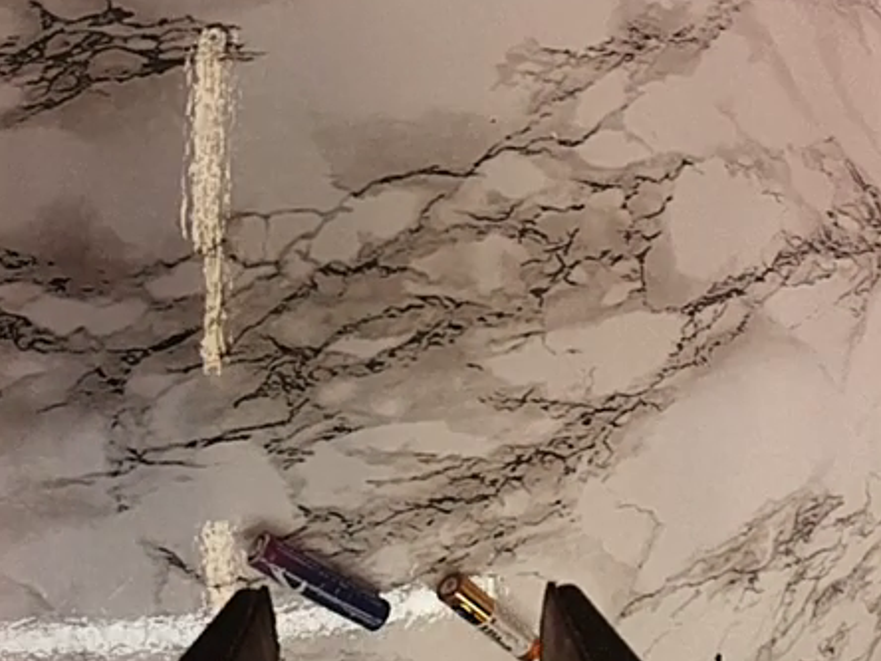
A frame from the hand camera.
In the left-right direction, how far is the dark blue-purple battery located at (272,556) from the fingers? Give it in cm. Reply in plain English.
To be in line with the dark blue-purple battery located at (272,556), the fingertips should slide 3.5cm left.

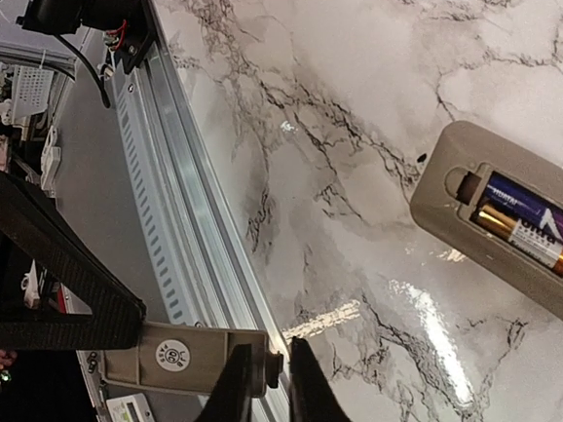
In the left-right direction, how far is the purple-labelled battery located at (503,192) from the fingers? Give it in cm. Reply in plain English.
To be in line with the purple-labelled battery located at (503,192), the fingertips should slide 8.7cm right.

